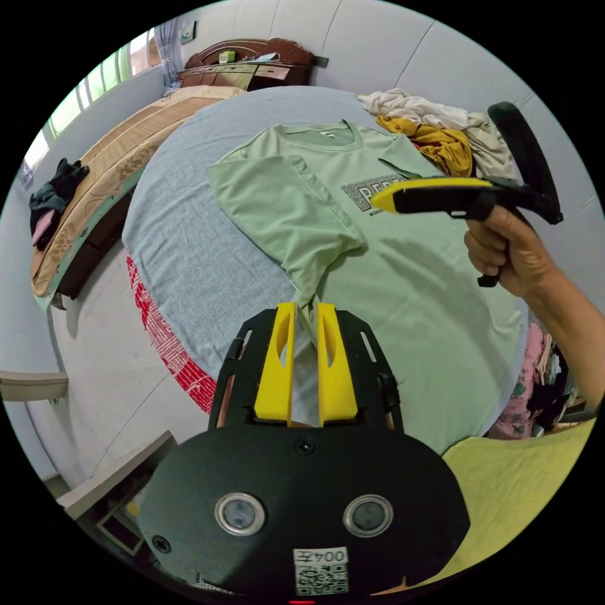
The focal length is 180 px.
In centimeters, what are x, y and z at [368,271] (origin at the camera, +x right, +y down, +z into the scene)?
(8.6, -5.1, 22.8)

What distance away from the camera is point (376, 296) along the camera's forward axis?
22.3 cm

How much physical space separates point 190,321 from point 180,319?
0.014 metres

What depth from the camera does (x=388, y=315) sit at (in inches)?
8.71

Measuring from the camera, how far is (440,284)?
0.252 m

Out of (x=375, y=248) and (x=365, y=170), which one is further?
(x=365, y=170)

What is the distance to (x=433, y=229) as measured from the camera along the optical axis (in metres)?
0.278

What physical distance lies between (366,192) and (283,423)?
13.35 inches

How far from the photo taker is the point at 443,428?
0.204 m

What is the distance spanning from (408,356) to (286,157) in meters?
0.376

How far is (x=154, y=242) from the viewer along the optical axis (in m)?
0.187

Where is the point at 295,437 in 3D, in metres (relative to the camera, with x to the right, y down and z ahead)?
(-0.003, 0.041, 0.048)

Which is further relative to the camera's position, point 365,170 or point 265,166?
point 365,170

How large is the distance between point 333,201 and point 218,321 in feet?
0.770

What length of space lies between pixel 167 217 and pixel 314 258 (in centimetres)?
23.0

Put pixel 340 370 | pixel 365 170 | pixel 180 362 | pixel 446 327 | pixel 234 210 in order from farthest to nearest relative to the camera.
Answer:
pixel 365 170
pixel 446 327
pixel 234 210
pixel 180 362
pixel 340 370

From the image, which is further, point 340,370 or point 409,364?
point 409,364

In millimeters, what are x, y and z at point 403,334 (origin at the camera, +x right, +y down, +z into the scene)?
(134, 34, 220)

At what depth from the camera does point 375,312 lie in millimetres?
218

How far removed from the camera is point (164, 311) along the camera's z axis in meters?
0.176

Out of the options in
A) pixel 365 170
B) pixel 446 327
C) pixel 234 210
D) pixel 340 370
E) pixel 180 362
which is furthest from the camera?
pixel 365 170

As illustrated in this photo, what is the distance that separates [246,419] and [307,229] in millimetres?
213

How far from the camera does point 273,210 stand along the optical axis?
222 millimetres
